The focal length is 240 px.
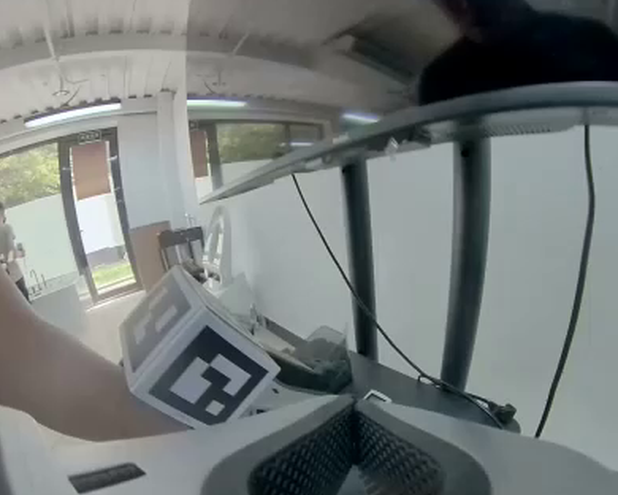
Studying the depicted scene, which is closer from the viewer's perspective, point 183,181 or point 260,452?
point 260,452

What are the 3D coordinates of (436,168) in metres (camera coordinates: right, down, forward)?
(0.367, -0.245, 0.637)

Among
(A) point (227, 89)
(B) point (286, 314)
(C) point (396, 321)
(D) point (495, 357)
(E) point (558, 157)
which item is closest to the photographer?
(E) point (558, 157)

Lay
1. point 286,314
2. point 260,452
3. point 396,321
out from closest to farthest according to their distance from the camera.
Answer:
1. point 260,452
2. point 396,321
3. point 286,314

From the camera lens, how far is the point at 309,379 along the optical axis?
25.3 centimetres

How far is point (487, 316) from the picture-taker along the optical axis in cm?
56.7

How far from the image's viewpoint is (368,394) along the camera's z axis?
0.352 m

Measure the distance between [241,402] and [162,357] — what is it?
6.2cm

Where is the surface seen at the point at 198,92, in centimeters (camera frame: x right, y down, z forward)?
(-118.2, -159.3, 228.6)

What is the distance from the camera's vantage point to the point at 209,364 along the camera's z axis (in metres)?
0.132

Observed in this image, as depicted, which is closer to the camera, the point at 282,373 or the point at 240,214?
the point at 282,373

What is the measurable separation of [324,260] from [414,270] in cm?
47.6

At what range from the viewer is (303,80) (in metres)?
2.411

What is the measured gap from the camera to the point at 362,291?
17.54 inches

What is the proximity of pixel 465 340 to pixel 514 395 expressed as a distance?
574mm

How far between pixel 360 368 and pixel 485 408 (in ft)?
0.809

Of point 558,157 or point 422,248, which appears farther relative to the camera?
point 422,248

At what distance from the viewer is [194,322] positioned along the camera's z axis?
0.413 feet

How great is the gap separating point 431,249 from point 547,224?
0.347 metres

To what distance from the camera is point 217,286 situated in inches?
65.08

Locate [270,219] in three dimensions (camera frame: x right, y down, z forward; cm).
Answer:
(-23.3, -16.7, 146.5)

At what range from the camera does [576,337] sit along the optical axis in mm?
354

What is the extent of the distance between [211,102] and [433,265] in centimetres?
280.0
